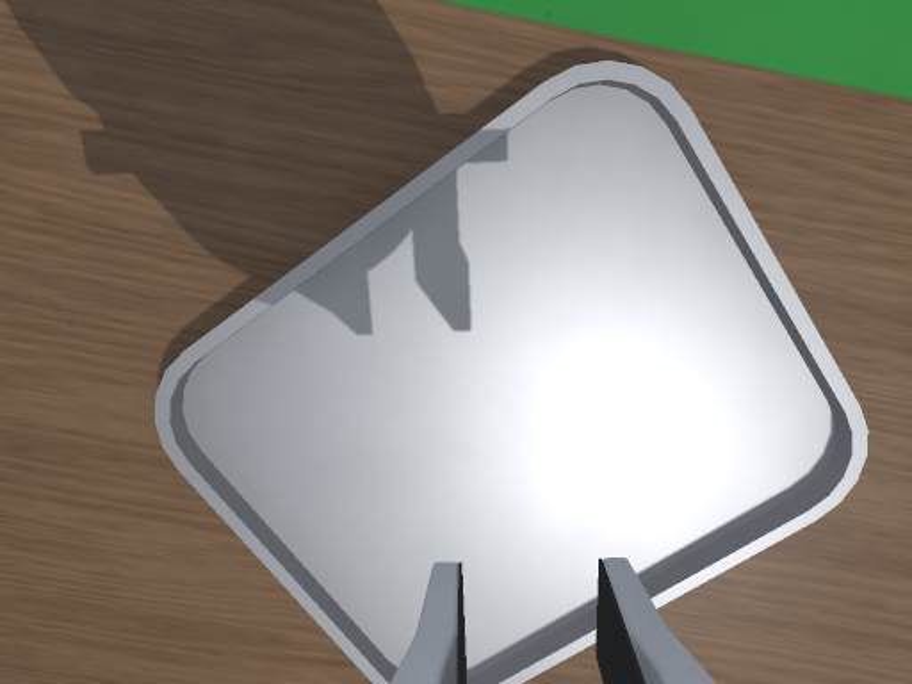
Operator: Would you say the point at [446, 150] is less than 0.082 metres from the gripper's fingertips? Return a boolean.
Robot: false
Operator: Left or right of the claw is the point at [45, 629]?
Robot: left
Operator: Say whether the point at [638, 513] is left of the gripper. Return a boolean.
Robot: false
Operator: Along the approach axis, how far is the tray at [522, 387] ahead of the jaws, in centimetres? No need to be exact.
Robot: about 10 centimetres
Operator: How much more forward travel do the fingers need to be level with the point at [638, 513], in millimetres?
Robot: about 98 millimetres
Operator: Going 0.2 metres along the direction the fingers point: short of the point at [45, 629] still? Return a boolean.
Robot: false
